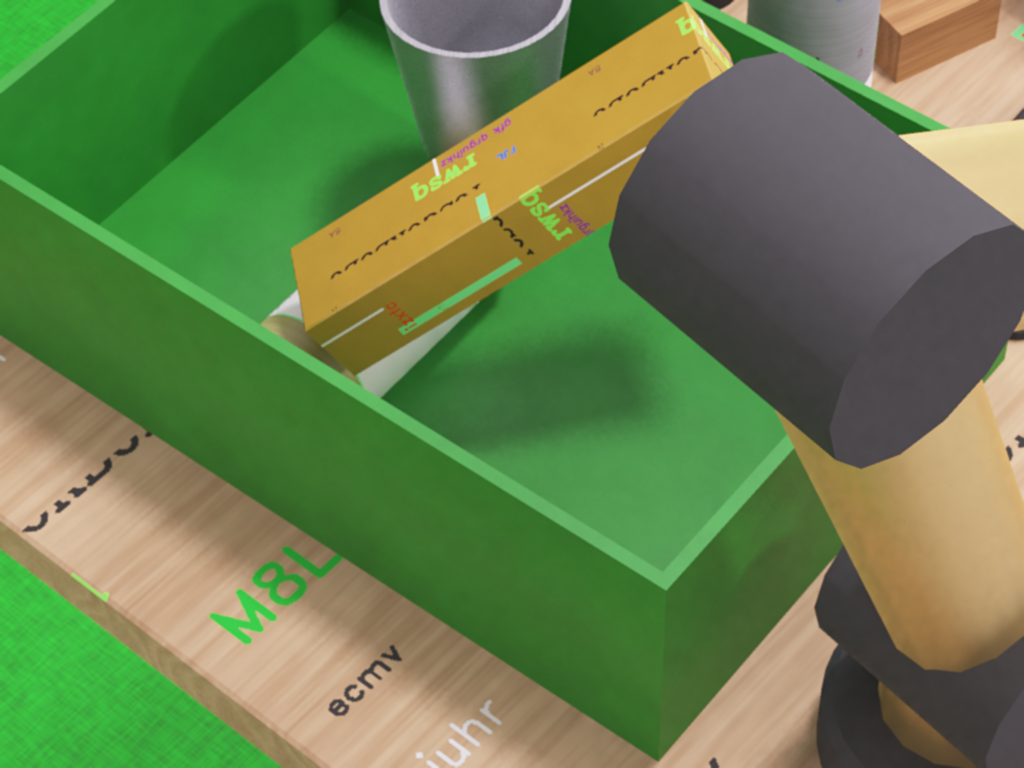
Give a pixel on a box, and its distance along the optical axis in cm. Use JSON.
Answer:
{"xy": [498, 197], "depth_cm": 111.3}

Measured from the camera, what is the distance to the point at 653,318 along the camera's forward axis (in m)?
1.259

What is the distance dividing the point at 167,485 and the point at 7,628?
855mm

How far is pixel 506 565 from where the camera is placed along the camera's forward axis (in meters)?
1.093

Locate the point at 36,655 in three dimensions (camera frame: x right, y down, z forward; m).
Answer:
(-0.340, 0.194, 2.010)

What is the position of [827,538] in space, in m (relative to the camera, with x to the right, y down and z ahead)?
(0.130, 0.064, 1.158)

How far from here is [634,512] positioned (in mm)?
1192

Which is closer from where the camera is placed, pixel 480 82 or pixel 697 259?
pixel 697 259

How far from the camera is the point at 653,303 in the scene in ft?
2.610

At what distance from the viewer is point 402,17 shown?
4.018 ft

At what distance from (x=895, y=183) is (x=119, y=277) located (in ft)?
1.567

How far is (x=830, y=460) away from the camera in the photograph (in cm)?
84.4

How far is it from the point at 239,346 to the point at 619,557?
0.187 meters

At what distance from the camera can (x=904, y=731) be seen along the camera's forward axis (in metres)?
1.074

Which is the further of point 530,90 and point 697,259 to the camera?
point 530,90

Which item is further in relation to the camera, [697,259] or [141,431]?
[141,431]

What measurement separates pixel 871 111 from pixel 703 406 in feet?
0.486

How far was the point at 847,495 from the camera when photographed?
0.869 m
